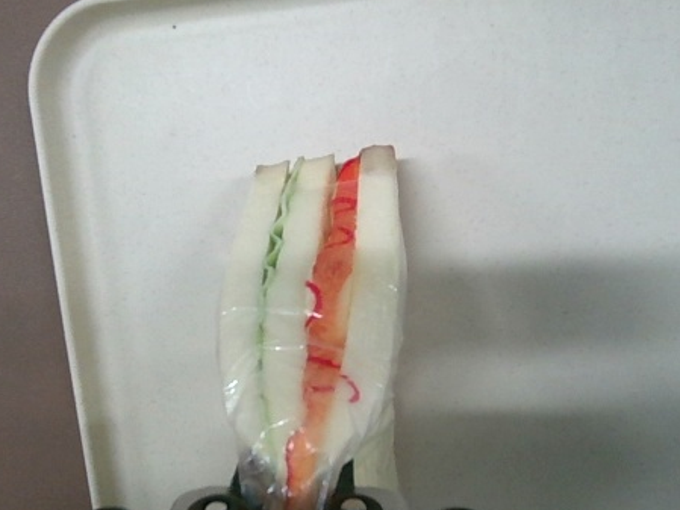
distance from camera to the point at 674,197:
0.200 m
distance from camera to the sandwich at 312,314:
0.149 m
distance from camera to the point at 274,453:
0.130 m
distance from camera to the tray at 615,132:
0.200 m
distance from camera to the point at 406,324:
0.217 m
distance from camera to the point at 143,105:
0.222 m
